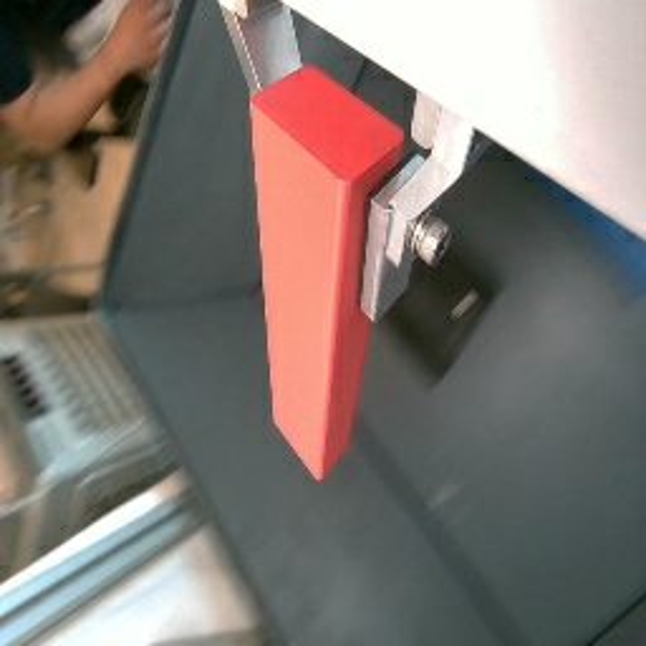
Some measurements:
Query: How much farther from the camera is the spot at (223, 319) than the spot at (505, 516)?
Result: 15.8cm
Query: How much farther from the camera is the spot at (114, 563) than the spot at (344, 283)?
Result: 33.5cm
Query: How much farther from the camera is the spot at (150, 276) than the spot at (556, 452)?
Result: 18.2cm
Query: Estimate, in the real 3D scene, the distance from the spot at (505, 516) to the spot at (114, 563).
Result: 46.3cm
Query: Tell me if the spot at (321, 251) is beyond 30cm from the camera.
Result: nope
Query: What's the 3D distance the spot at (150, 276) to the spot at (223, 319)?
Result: 12.3cm
